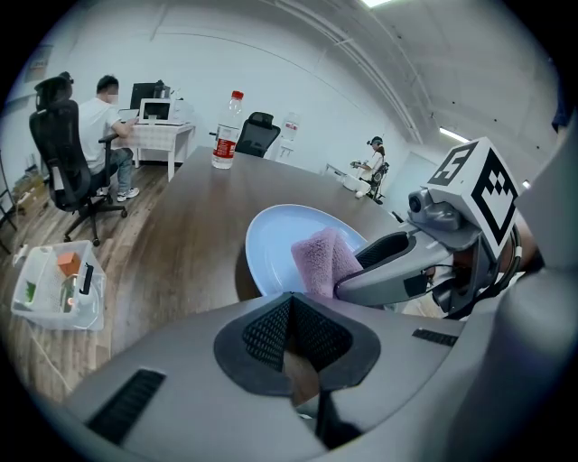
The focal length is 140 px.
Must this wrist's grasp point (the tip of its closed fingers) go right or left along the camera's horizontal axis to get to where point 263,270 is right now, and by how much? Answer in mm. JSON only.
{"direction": "left", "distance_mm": 39}

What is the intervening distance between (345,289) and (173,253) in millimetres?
190

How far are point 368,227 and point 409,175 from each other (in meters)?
5.460

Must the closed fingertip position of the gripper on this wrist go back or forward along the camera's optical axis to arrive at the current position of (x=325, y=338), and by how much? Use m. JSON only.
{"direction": "back", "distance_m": 0.045}

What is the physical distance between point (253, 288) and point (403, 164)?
6.013 m

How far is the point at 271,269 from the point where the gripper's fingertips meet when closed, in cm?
6.2

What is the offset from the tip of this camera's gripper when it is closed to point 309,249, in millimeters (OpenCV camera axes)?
(8, -35, 3)

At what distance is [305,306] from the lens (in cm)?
8.6

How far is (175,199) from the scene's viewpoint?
0.202 metres

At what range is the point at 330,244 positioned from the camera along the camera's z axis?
11.3 cm

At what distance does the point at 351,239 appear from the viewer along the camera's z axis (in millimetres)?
277

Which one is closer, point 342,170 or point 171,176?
point 171,176

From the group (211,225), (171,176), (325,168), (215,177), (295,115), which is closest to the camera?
(211,225)

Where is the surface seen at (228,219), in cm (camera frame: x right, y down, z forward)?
(-10.3, -1.4, 21.9)

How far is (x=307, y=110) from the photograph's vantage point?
2135 mm

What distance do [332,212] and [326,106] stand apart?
303.9 cm

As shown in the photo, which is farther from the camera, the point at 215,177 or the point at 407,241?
the point at 215,177

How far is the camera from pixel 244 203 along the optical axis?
0.274 metres

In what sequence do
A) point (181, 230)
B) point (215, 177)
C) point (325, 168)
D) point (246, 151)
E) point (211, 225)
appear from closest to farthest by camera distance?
point (181, 230)
point (211, 225)
point (215, 177)
point (246, 151)
point (325, 168)

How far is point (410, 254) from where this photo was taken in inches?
3.45

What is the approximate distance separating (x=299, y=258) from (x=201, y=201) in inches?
8.61

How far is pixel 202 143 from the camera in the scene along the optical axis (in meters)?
1.882

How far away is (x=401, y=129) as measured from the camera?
304.4 cm

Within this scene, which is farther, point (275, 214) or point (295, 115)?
point (295, 115)

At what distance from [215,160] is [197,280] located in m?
0.373

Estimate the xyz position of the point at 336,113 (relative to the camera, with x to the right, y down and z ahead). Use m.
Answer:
(0.980, -2.425, 2.297)

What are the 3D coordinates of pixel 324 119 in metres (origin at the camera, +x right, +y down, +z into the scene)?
(0.711, -2.222, 2.319)
